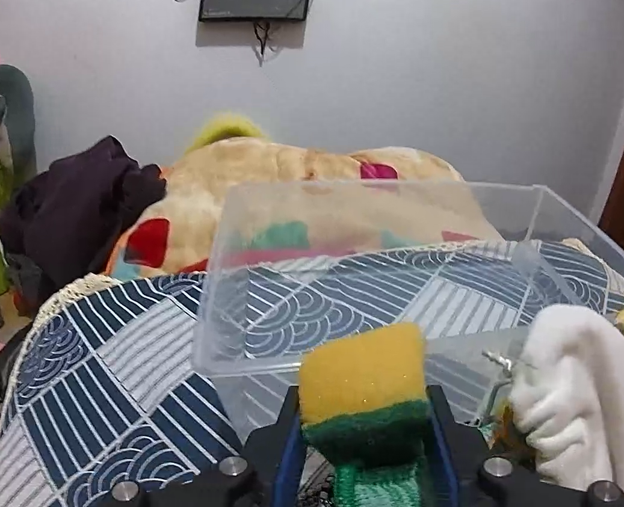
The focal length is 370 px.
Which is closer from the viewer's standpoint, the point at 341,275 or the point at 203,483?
the point at 203,483

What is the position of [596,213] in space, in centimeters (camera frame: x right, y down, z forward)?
(178.6, -32.9, 184.7)

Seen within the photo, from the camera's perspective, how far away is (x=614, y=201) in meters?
1.68

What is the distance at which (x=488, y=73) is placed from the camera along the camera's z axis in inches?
55.87

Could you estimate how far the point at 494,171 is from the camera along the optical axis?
1.69 m

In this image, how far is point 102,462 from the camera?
151mm

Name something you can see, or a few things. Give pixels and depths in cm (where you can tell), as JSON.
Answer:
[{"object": "yellow-green sponge", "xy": [364, 391], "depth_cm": 9.1}, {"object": "clear plastic bin", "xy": [367, 252]}]

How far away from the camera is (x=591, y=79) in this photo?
1441 millimetres

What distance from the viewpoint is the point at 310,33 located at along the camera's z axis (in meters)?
1.28

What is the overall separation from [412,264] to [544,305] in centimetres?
11.4

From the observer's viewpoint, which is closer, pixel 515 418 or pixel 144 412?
pixel 515 418

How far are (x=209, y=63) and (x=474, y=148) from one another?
1.24 meters

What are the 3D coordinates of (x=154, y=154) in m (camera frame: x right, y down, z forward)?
(-0.668, -0.428, 1.422)

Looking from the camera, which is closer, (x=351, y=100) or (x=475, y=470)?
(x=475, y=470)

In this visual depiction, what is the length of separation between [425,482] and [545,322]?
0.227ft

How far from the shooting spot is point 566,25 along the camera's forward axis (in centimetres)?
128.3

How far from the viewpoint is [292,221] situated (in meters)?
0.27

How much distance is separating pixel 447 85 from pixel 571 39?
809 mm
